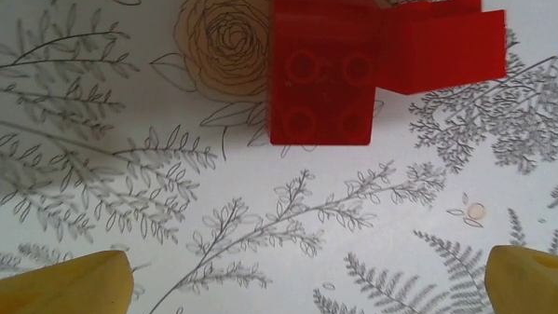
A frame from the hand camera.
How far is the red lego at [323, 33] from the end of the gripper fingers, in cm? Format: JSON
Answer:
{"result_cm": 6.4}
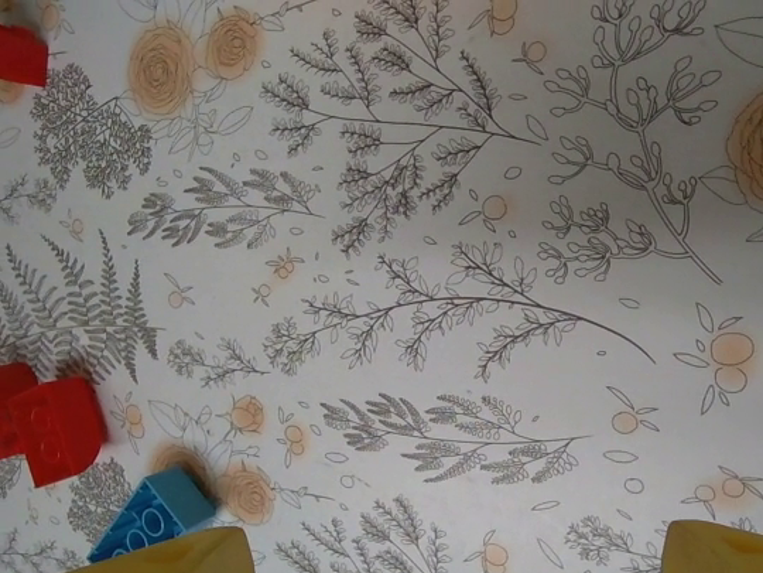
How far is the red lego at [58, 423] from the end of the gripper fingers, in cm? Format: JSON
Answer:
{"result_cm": 25.5}
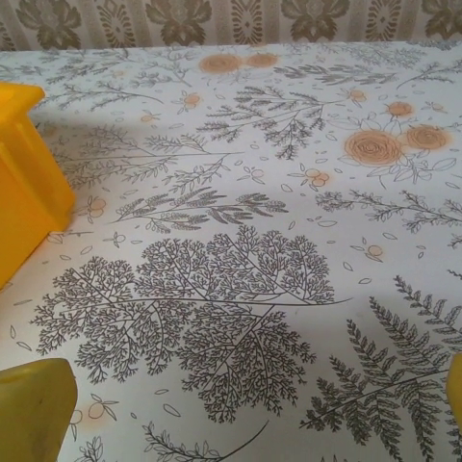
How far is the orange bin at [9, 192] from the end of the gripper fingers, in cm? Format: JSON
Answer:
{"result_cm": 16.6}
